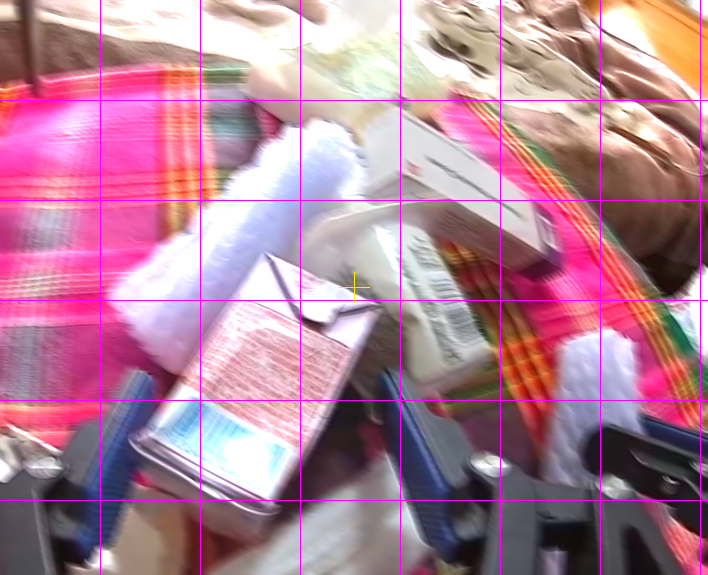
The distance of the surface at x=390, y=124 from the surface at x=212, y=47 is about 41.3 centimeters.
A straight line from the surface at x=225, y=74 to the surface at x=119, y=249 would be 19.0 centimeters long.
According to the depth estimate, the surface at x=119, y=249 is 17.7 centimeters from the camera.
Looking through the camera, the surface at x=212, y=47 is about 46.3 centimeters away.
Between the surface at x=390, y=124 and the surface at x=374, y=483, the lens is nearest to the surface at x=374, y=483.
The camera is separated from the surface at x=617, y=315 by 24.4 centimeters.
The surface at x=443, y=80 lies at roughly 31.0 centimeters from the camera.
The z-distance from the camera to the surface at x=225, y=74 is 30.0 centimeters.
